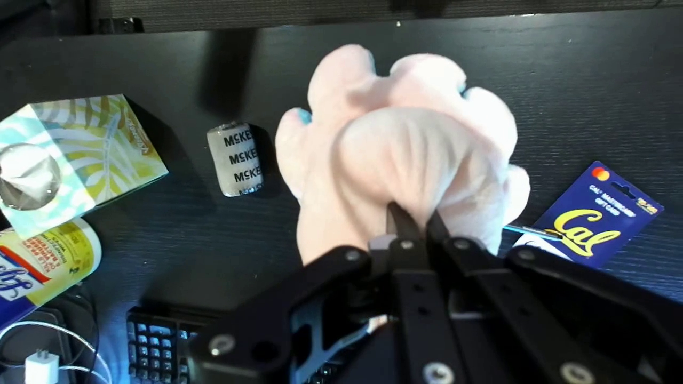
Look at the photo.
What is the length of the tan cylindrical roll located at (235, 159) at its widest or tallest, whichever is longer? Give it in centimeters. 8.4 centimeters or so.
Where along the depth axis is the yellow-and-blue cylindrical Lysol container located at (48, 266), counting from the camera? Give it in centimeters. I'd estimate 49.0 centimeters.
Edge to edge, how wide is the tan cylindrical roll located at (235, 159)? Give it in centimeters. That'd be about 5.2 centimeters.
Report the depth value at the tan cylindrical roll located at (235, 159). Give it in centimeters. The camera is 44.8 centimeters from the tan cylindrical roll located at (235, 159).
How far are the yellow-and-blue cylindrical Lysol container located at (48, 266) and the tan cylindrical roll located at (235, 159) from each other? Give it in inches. That's roughly 11.1 inches.
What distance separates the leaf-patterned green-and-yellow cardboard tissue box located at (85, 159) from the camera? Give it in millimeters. Looks like 405 millimeters.
